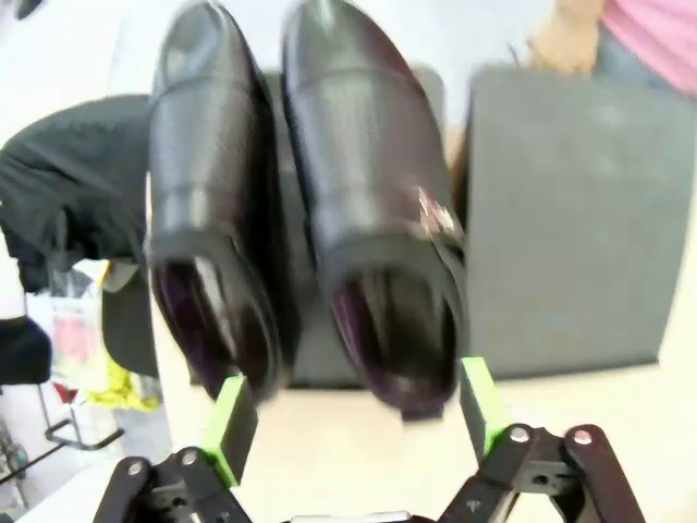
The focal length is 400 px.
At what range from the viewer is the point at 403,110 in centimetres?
19.3

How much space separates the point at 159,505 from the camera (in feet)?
0.288

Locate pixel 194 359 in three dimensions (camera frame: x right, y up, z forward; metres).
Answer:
(-0.089, -0.053, 0.214)

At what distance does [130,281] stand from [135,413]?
0.803 meters

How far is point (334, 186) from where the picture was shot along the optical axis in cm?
18.6

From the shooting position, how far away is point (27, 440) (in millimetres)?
1535

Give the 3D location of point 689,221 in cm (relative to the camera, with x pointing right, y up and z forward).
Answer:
(29.4, 4.0, 24.8)

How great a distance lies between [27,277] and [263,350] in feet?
5.134

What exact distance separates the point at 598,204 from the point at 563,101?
0.263 ft

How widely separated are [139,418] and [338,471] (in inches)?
54.29

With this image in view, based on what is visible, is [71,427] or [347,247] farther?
[71,427]

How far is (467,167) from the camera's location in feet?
0.834

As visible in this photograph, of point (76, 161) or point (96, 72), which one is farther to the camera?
point (96, 72)

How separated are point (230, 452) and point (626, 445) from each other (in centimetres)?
47.2

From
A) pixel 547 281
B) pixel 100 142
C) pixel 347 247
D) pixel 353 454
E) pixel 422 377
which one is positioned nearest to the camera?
pixel 347 247

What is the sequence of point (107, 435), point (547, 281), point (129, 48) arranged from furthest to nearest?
1. point (107, 435)
2. point (129, 48)
3. point (547, 281)

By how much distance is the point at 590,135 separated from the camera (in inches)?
9.41

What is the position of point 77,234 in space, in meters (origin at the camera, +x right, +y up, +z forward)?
(-0.567, 0.069, 0.698)

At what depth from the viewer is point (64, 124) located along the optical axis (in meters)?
0.541

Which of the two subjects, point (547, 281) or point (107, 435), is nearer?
point (547, 281)

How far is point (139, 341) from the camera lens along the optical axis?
93.7 cm

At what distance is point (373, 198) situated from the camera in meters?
0.180

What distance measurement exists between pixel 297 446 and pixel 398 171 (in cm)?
31.8
